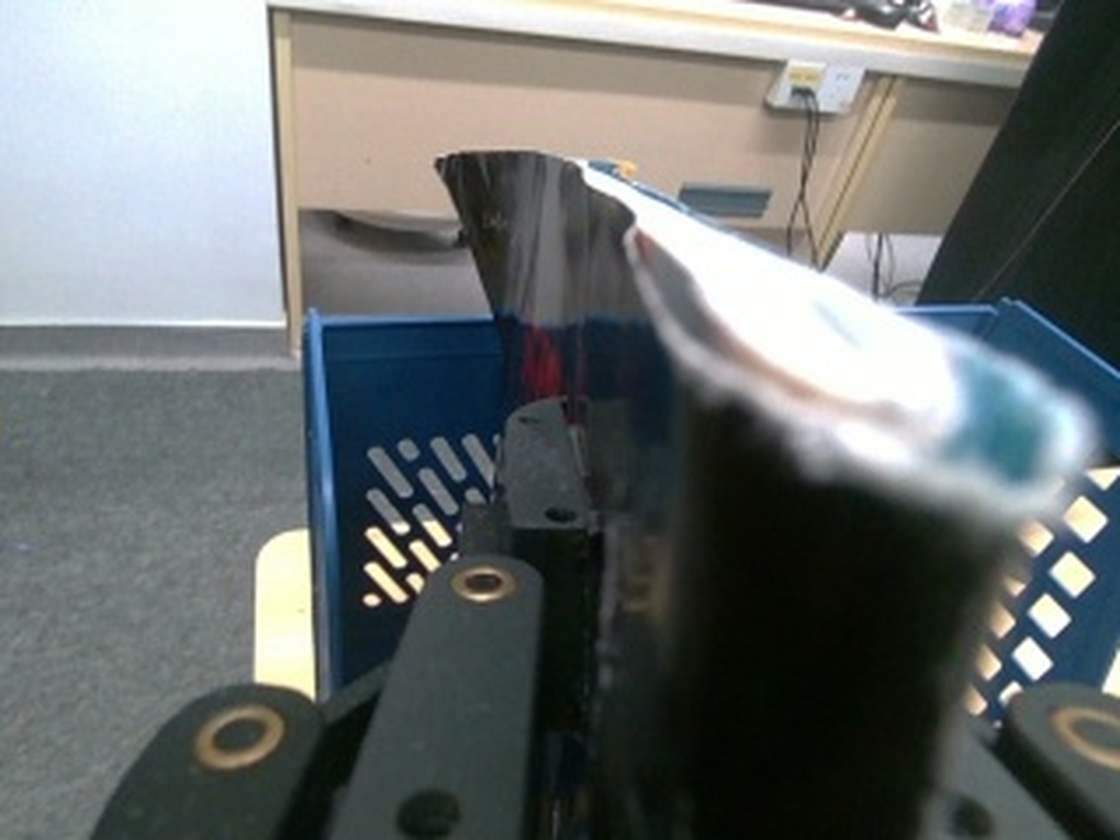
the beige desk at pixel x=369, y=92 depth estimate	135.2 centimeters
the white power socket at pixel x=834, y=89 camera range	148.6 centimeters
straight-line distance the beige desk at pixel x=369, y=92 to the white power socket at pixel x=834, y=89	90.6 centimeters
